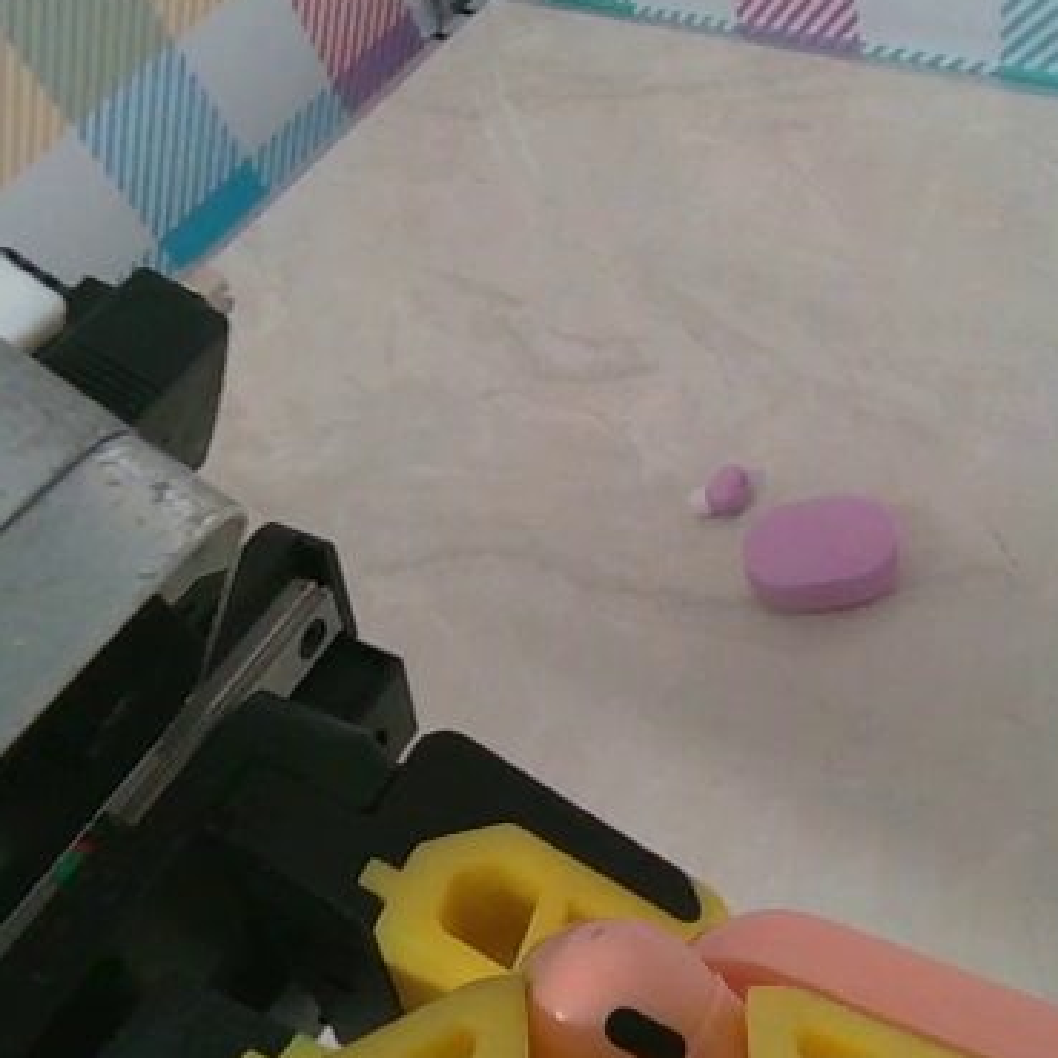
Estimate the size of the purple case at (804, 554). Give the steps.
Actual size ~ 6.0 cm
Opposite edges: (744, 554), (901, 554)
Size in the image = 901 - 744 = 157 px
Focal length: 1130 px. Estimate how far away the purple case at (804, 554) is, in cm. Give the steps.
Distance from the camera = focal length * actual size / size in the image = 1130 * 6.0 / 157 = 43.2 cm
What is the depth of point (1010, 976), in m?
0.357
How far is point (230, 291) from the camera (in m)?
0.671
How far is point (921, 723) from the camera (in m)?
0.409
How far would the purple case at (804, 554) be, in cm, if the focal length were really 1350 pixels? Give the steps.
Distance from the camera = focal length * actual size / size in the image = 1350 * 6.0 / 157 = 51.6 cm
